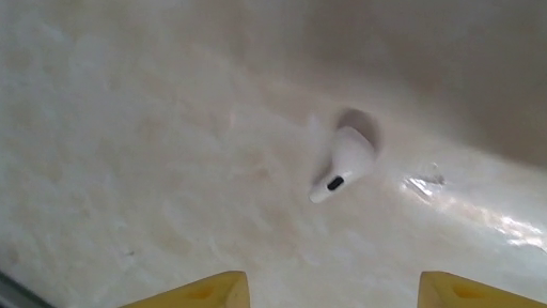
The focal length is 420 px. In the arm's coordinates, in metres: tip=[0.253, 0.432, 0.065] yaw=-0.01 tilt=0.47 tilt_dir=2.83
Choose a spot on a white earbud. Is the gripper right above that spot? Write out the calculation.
White earbud: pixel (354, 154)
Spot straight below the gripper: (402, 196)
Error right in the image ≈ -0.017 m
Error up in the image ≈ 0.013 m
Image right, in the arm's axes = (cos(yaw), sin(yaw)) = (cos(-0.01), sin(-0.01)) = (1.000, -0.010)
Image up, in the arm's axes = (-sin(yaw), cos(yaw)) = (0.010, 1.000)
Move = error right · image right + error up · image up = -0.017 · (1.000, -0.010) + 0.013 · (0.010, 1.000) = (-0.017, 0.013) m
New position = tip + move = (0.253, 0.432) + (-0.017, 0.013) = (0.236, 0.445) m
Distance to move = √((-0.017)² + 0.013²) = 0.021 m
Lined up (within 0.02 m)? 0.021 ≥ 0.02, so no
